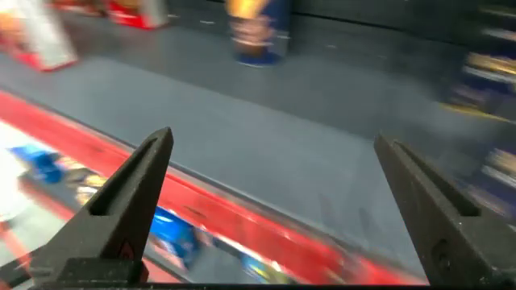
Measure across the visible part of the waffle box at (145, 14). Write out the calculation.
True size: about 11.6 cm
Edges: (109, 14), (167, 14)
Size in the image = 167 - 109 = 58 px
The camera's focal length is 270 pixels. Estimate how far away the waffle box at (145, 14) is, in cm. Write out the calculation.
Distance = focal length * true size / size in the image = 270 * 11.6 / 58 = 54.0 cm
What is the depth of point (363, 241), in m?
0.227
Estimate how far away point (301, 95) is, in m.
0.373
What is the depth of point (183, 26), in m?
0.520
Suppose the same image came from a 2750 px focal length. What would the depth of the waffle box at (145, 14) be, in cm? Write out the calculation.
Distance = focal length * true size / size in the image = 2750 * 11.6 / 58 = 550.0 cm
